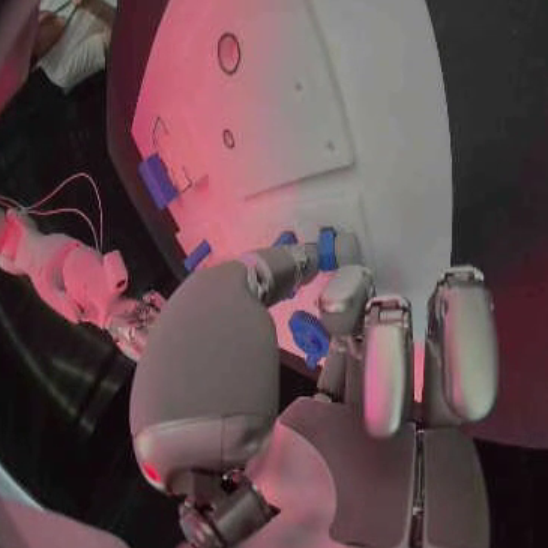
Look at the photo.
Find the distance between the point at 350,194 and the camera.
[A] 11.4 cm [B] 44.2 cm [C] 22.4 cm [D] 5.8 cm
A

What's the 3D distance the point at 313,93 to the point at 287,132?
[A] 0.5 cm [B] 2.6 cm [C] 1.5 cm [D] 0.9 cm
B

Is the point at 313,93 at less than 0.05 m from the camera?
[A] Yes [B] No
B

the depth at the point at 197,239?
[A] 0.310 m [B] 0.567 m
A

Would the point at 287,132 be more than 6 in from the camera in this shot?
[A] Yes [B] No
B

